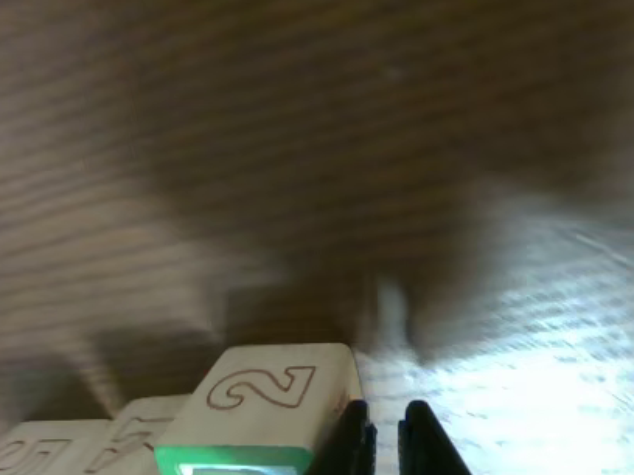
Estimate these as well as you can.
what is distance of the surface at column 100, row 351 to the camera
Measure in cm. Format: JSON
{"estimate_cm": 12.8}
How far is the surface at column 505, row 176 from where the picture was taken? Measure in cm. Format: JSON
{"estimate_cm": 8.5}
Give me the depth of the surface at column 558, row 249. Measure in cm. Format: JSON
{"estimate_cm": 8.8}
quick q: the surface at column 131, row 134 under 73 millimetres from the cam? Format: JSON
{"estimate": false}
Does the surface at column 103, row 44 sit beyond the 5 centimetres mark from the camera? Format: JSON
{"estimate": true}
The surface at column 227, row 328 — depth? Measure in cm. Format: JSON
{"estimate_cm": 11.5}
